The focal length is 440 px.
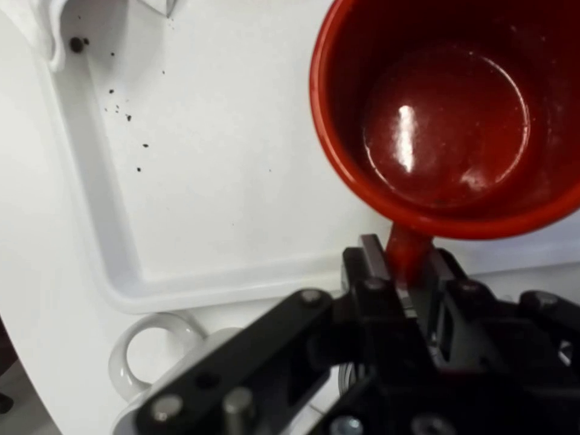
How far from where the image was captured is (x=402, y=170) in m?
0.176

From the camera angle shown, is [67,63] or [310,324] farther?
[67,63]

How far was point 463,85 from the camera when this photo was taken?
0.555 feet

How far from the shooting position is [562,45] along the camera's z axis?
13.8 cm

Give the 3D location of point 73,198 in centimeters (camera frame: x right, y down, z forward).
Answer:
(-15.4, -1.4, 32.4)

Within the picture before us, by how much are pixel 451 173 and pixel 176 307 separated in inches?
8.16

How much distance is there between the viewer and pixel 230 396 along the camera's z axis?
8.6 centimetres

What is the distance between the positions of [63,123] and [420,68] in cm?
25.1

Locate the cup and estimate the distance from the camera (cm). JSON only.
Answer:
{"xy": [483, 127], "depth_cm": 16.9}

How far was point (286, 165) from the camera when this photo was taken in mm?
291

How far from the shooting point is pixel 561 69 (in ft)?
0.467

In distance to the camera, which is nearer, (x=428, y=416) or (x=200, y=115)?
(x=428, y=416)

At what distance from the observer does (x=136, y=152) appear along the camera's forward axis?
1.071ft

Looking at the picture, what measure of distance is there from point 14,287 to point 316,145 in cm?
30.3

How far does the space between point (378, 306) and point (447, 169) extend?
3.14 inches

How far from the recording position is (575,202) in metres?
0.117

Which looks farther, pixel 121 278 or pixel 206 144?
pixel 121 278

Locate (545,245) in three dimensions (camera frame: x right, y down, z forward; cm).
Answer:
(13.9, 1.5, 23.4)
